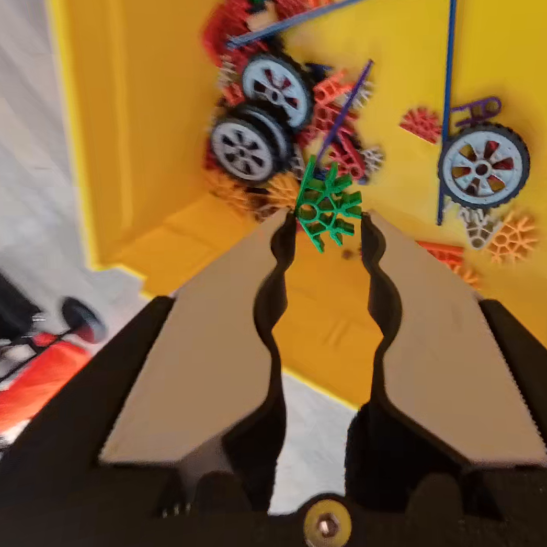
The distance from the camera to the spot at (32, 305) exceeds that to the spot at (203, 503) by 2.099 metres.
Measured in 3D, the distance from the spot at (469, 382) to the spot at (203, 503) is 0.047 metres.
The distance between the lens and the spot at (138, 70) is 0.212 metres.
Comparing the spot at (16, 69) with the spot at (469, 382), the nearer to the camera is the spot at (469, 382).
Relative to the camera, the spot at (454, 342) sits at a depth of 0.080 metres.
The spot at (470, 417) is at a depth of 0.066 metres.
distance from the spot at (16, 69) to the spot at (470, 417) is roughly 1.618 metres
